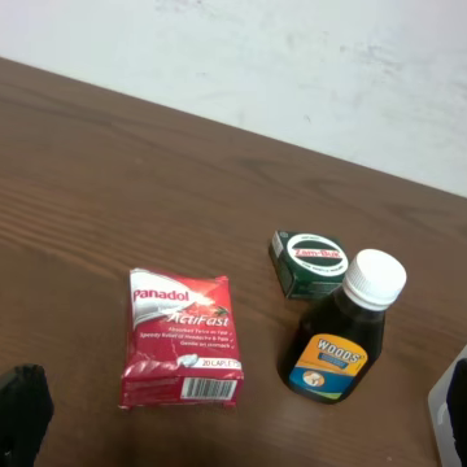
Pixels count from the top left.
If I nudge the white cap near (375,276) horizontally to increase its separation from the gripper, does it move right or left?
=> right
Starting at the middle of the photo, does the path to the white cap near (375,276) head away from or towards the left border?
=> away from
